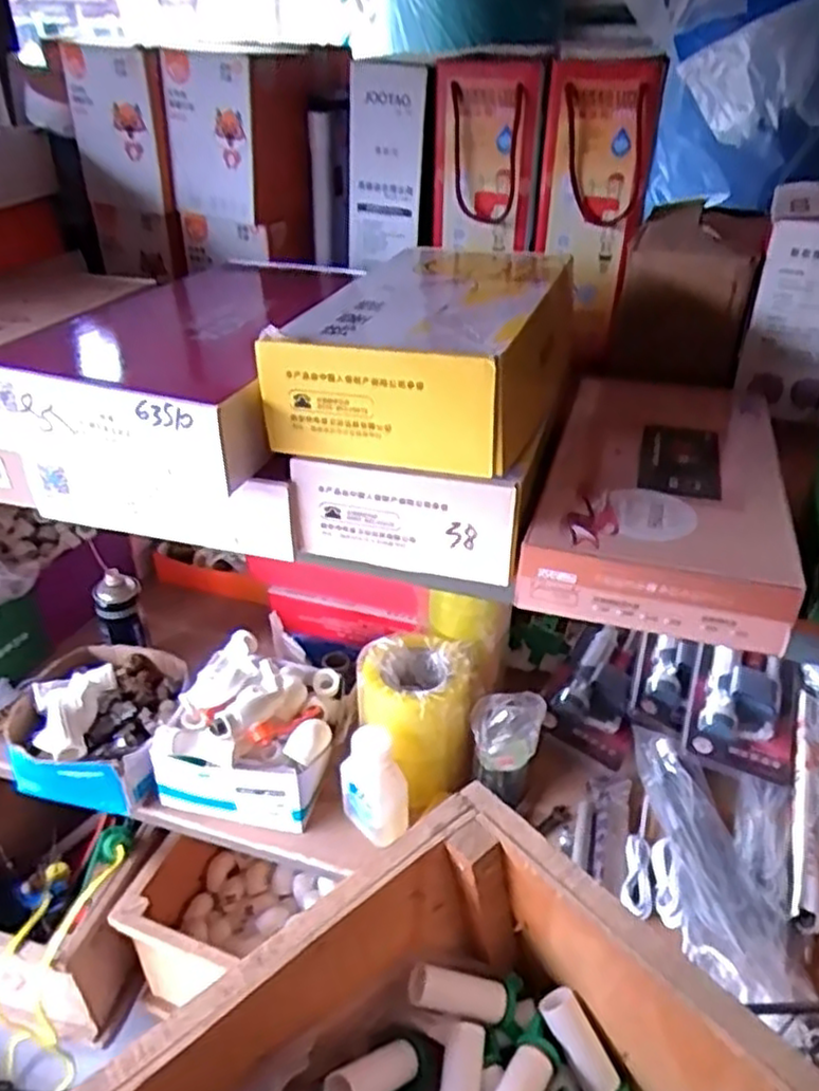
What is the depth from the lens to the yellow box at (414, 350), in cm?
61.6
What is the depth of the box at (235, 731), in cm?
99.3
